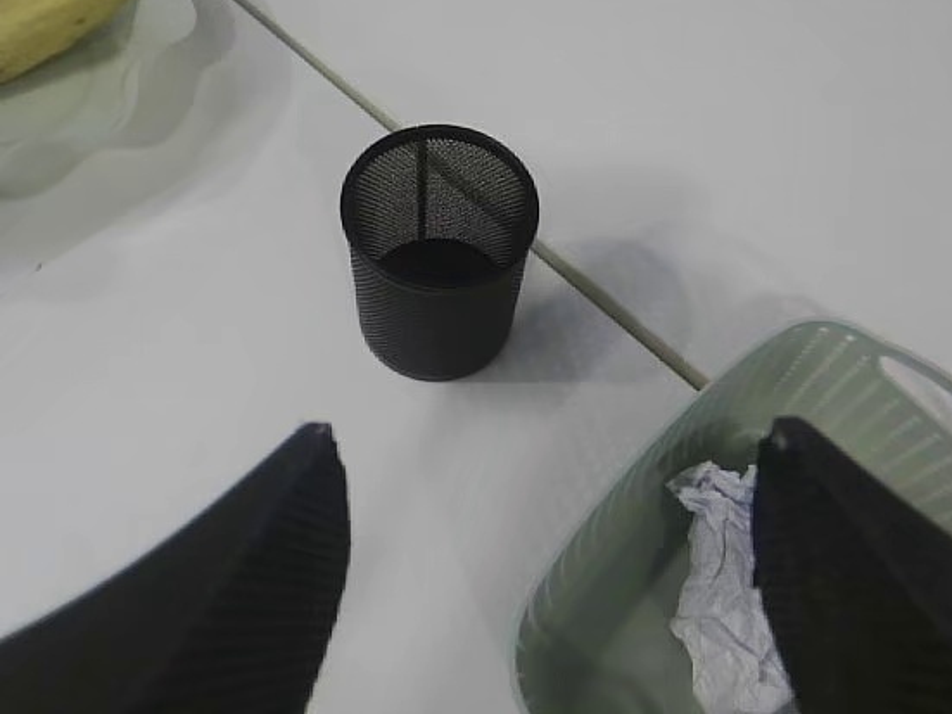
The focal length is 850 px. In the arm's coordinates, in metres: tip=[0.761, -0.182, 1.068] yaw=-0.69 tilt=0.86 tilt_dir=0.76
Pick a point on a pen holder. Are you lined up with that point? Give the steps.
Pen holder: at (439, 249)
Going straight down, the gripper lands at: (445, 584)
Offset right in the picture: about -0.010 m
Offset up in the picture: about 0.164 m
Picture right, in the arm's axes = (cos(yaw), sin(yaw)) = (cos(-0.69), sin(-0.69)) = (0.771, -0.637)
Picture up, in the arm's axes = (-sin(yaw), cos(yaw)) = (0.637, 0.771)
Move = offset right * picture right + offset up * picture up = -0.010 * (0.771, -0.637) + 0.164 * (0.637, 0.771) = (0.097, 0.133) m
Goal = tip + move = (0.761, -0.182) + (0.097, 0.133) = (0.858, -0.049) m
Distance to move = sqrt(0.097^2 + 0.133^2) = 0.165 m
Lined up (within 0.02 m)? 0.165 >= 0.02, so no
